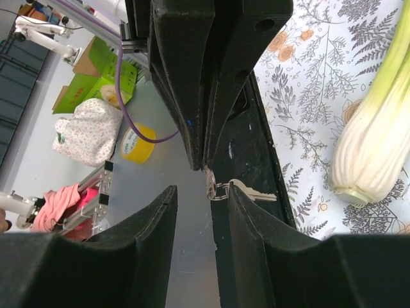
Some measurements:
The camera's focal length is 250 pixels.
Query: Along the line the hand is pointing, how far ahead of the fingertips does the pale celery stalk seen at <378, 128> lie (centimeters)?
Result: ~9 cm
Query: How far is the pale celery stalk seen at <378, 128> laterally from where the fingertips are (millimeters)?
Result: 164 mm right
